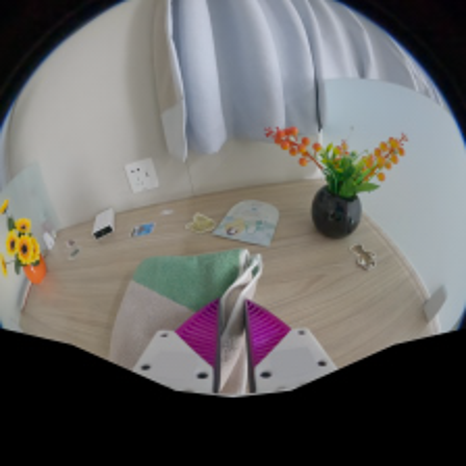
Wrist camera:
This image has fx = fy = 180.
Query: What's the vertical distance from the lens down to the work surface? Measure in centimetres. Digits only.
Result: 22.4
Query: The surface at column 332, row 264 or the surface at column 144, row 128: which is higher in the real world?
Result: surface at column 144, row 128
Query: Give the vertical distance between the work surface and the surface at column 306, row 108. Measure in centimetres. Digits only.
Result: 23.2
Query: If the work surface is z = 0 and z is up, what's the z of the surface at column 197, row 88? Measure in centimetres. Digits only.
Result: 27.7
